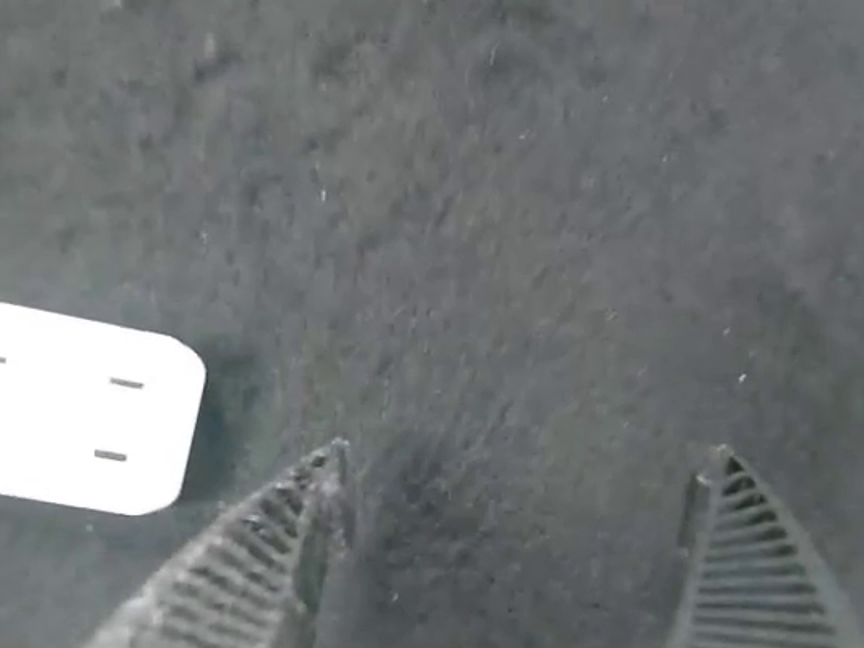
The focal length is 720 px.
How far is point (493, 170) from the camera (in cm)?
15.4
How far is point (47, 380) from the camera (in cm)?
12.1
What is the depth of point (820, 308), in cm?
16.1
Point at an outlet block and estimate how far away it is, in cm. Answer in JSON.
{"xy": [45, 404], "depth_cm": 12.1}
